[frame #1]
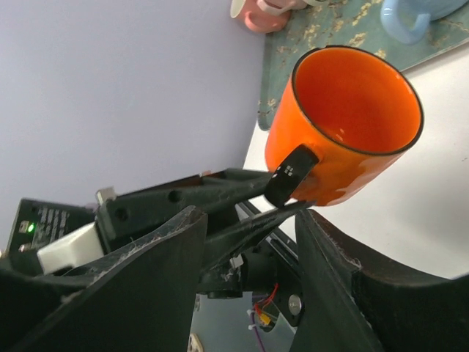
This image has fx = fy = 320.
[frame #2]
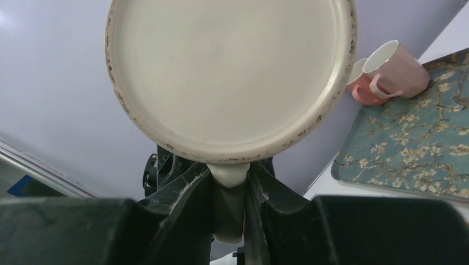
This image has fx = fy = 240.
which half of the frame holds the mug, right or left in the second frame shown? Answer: Right.
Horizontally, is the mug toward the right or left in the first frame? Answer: Right.
